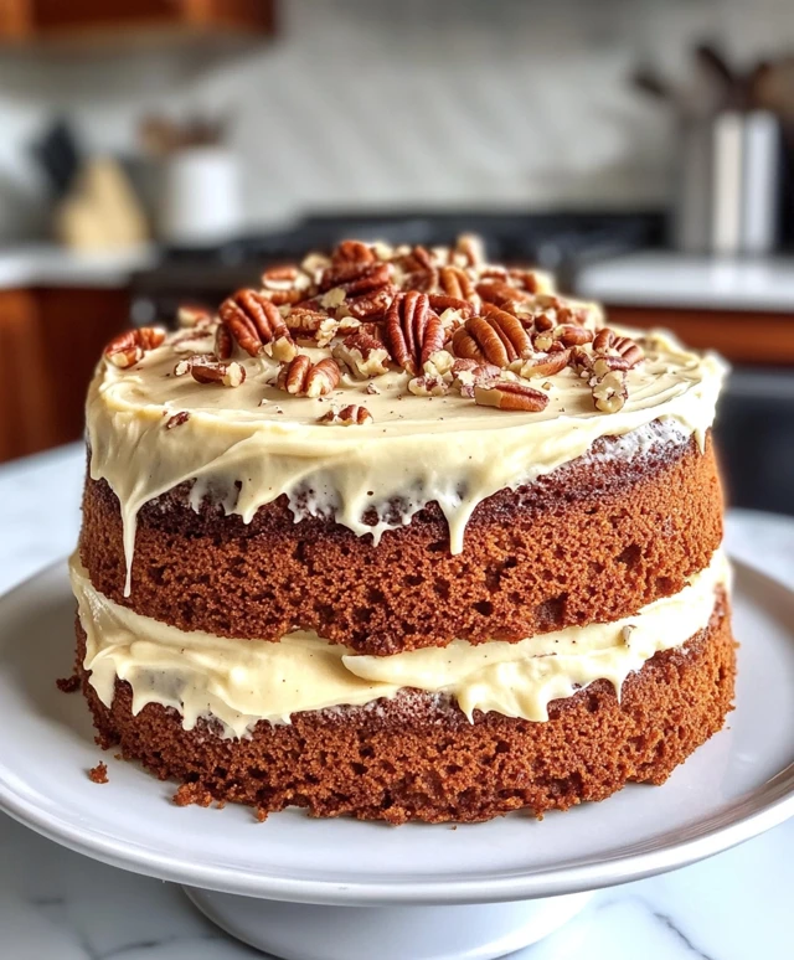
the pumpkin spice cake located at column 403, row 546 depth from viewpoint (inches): 20.4
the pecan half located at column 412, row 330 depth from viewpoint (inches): 22.4
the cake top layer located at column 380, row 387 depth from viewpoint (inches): 21.7
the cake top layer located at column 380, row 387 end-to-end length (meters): 0.201
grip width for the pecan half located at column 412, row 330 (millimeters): 20
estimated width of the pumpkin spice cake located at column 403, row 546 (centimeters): 19.7
